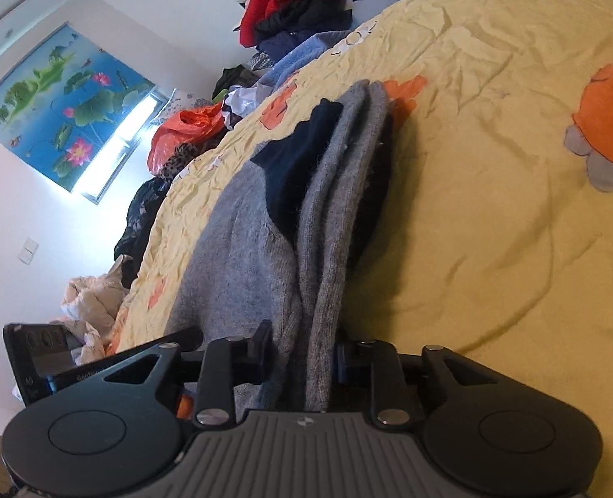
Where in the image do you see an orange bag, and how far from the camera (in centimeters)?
[188, 131], 94.4 centimeters

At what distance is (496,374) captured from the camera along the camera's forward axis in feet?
0.217

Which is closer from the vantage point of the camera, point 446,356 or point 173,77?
point 446,356

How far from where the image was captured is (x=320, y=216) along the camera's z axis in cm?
13.3

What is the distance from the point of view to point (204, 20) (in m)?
2.008

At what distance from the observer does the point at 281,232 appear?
0.151m

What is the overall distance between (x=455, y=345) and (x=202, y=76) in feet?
10.225

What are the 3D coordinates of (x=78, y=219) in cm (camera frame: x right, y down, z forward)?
(-161.9, -22.1, 174.0)

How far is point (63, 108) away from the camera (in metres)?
1.636

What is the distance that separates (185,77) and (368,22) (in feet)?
8.547

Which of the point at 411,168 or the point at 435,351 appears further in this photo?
the point at 411,168

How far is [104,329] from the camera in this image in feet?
2.523

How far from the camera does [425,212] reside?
15.2 cm

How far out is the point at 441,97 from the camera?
0.618 feet

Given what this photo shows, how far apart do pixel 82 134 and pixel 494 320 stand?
2.600m

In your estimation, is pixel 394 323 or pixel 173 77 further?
pixel 173 77

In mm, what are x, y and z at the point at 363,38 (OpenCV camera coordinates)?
(92, -335, 400)

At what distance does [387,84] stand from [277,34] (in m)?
1.463
